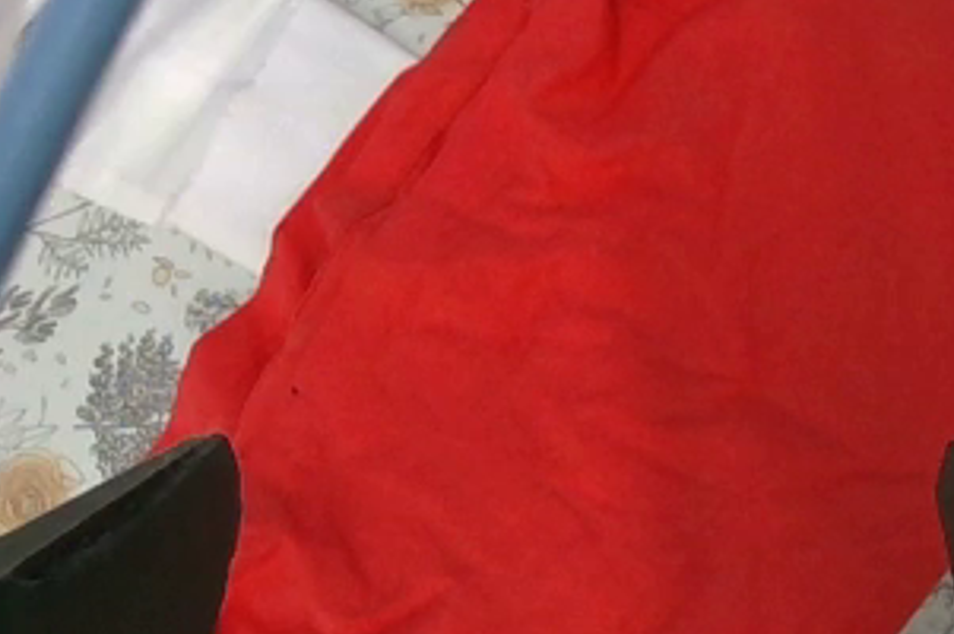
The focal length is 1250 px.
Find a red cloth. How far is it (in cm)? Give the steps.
Position in the image: (594, 381)
Opposite edges: (331, 165), (934, 587)
Apparent size = √((934 - 331)² + (587 - 165)²) = 736 px
Actual size ≈ 24.4 cm
Distance = focal length · actual size / apparent size = 1250 · 24.4 / 736 = 41.4 cm
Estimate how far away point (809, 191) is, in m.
0.37
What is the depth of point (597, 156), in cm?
39.4
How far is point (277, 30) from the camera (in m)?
0.47
